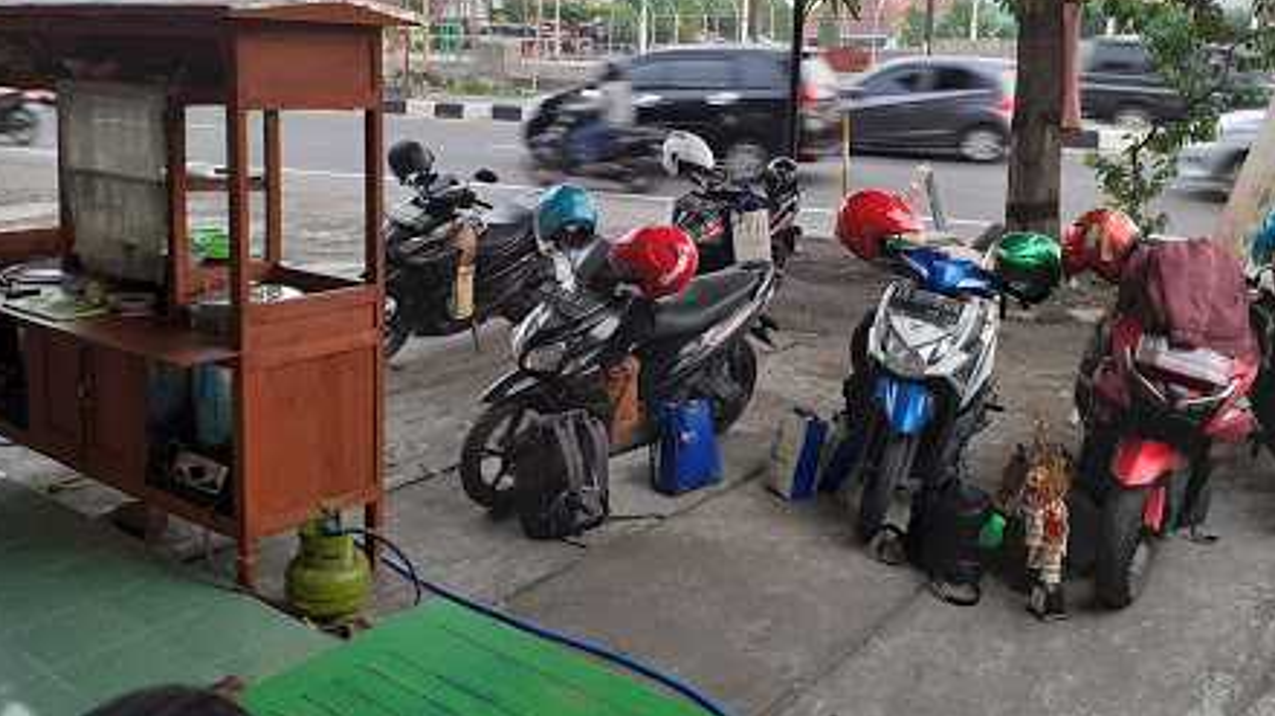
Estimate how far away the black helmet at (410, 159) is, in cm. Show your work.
Edges: (387, 161), (434, 161)
Actual span: about 23.3 cm
Span in pixels = 434 - 387 = 47 px
Focal length: about 1180 px
Distance = focal length * actual span / span in pixels = 1180 * 23.3 / 47 = 585.0 cm
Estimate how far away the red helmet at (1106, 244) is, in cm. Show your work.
Edges: (1062, 240), (1139, 240)
Actual span: about 26.6 cm
Span in pixels = 1139 - 1062 = 77 px
Distance = focal length * actual span / span in pixels = 1180 * 26.6 / 77 = 407.6 cm
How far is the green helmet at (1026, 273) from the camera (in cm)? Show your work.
Edges: (1026, 231), (1026, 306)
Actual span: about 25.7 cm
Span in pixels = 306 - 231 = 75 px
Distance = focal length * actual span / span in pixels = 1180 * 25.7 / 75 = 404.3 cm
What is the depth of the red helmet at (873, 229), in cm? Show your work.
Edges: (835, 226), (921, 226)
Actual span: about 29.6 cm
Span in pixels = 921 - 835 = 86 px
Distance = focal length * actual span / span in pixels = 1180 * 29.6 / 86 = 406.1 cm
